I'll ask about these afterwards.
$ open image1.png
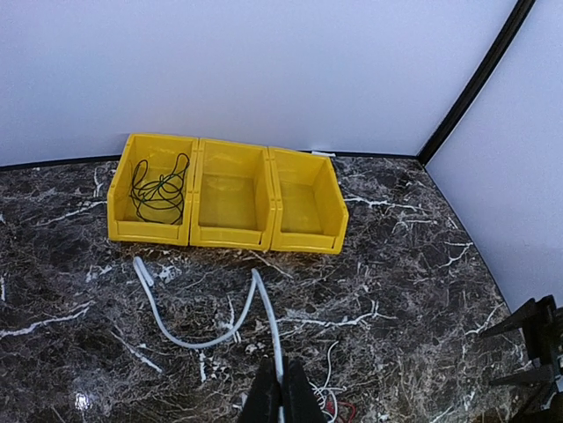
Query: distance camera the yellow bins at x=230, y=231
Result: 0.435 metres
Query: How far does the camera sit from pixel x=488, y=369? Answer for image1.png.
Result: 0.433 metres
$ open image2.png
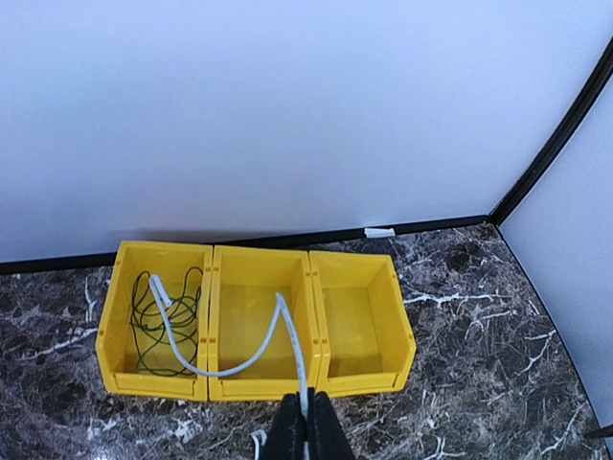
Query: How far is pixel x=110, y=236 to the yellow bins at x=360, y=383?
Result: 0.402 metres
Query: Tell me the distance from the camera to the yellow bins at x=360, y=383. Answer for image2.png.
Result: 0.362 metres
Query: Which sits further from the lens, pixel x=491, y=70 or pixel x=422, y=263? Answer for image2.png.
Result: pixel x=422, y=263
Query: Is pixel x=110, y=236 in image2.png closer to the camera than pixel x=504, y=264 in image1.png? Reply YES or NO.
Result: YES
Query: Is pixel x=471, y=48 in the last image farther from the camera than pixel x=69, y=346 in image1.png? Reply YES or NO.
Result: YES
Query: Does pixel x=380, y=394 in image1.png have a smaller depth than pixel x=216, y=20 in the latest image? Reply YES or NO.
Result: NO
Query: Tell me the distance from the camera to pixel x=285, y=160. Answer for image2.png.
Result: 0.430 metres
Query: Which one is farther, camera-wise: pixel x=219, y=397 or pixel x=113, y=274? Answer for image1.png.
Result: pixel x=113, y=274
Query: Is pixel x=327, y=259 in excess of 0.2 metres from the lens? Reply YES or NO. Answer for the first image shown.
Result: YES
